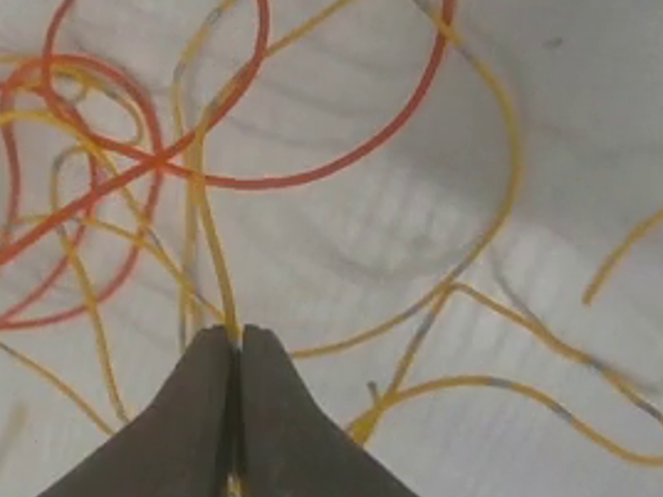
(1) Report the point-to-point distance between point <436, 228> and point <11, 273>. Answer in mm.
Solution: Roughly 108mm.
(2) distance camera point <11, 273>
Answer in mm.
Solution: Roughly 239mm.
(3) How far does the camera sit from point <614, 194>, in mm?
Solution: Roughly 193mm.
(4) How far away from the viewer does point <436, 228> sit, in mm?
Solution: Roughly 205mm.
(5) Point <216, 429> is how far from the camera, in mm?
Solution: Roughly 107mm.
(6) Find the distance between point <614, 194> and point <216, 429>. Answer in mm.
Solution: Roughly 113mm.
